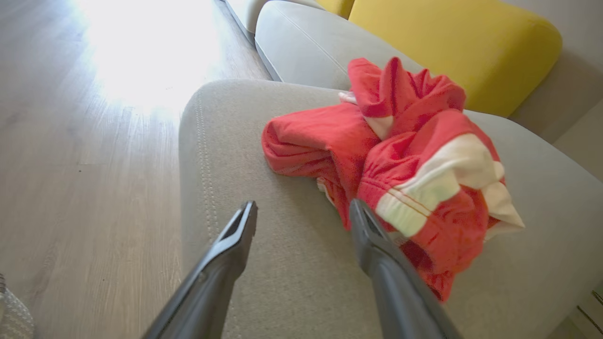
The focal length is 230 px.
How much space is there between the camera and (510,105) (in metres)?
0.879

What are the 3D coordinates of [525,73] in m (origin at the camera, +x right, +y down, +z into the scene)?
(0.799, -0.337, 0.793)

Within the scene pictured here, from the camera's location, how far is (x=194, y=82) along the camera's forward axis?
42.43 inches

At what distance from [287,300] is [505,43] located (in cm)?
106.5

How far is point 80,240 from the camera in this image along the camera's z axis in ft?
1.581

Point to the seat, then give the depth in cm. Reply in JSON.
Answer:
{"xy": [226, 141], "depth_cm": 28.5}

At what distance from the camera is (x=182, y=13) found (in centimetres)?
182.9

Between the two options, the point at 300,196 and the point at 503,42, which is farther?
the point at 503,42

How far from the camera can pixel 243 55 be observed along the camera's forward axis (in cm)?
148.6

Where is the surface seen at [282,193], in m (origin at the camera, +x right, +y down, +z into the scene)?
(-0.018, 0.025, 0.231)

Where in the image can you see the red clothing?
[400,155]

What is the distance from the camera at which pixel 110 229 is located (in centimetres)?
51.5

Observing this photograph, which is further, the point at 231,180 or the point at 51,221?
the point at 51,221

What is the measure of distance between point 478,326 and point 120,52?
5.143 ft

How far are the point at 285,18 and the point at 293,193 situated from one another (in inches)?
44.08

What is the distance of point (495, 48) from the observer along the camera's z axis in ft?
2.583

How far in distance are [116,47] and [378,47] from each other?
1.276 m

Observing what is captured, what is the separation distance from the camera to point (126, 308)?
1.380ft

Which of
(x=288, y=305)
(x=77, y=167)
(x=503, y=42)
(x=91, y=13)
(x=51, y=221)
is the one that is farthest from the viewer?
(x=91, y=13)
